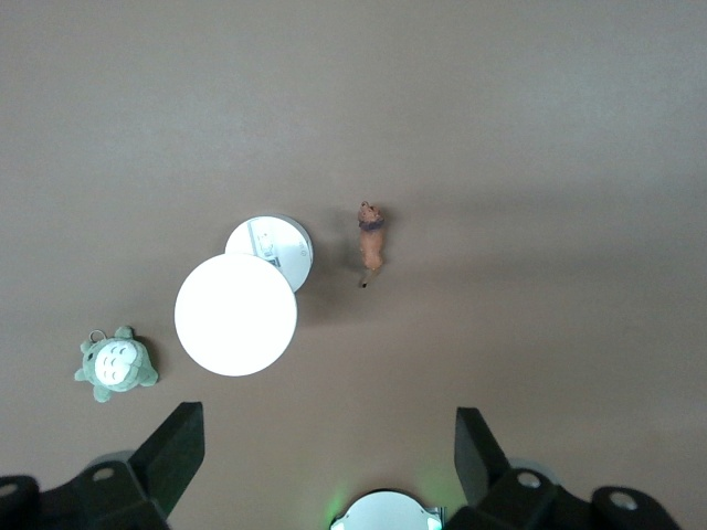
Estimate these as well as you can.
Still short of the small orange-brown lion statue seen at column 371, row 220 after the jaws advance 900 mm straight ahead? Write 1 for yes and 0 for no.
0
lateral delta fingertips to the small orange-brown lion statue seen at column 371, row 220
right: 1.1 in
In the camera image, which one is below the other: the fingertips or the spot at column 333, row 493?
the spot at column 333, row 493
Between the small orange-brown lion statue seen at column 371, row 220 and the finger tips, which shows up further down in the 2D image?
the finger tips
